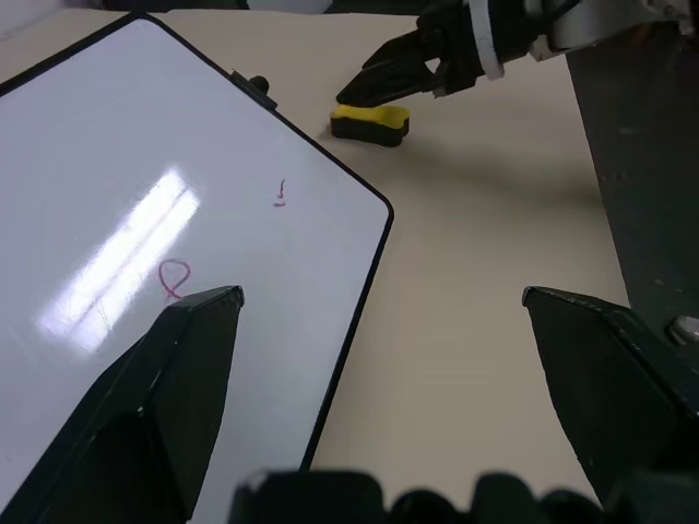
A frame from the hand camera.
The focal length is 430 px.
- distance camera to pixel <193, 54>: 258 mm
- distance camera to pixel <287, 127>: 276 mm
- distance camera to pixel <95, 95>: 211 mm
